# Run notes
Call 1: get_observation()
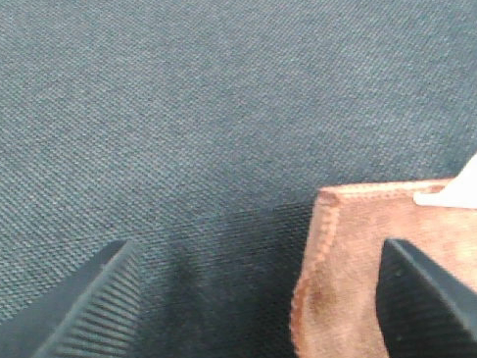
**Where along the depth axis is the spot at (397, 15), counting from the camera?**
218 millimeters

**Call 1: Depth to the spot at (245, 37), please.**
219 millimeters

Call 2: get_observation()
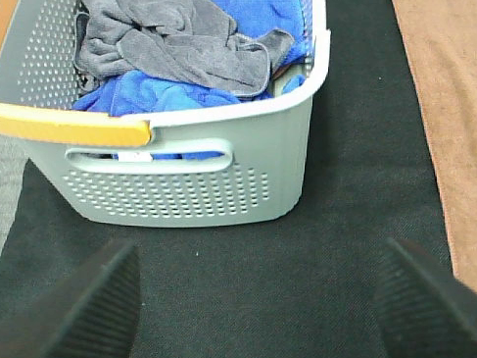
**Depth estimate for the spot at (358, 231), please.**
462 millimeters

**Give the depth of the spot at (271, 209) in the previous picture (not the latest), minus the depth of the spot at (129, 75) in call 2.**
-319 millimeters

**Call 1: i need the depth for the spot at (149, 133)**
201 millimeters

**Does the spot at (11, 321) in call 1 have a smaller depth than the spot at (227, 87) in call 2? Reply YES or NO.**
YES

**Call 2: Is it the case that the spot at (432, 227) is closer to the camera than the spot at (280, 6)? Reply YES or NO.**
YES

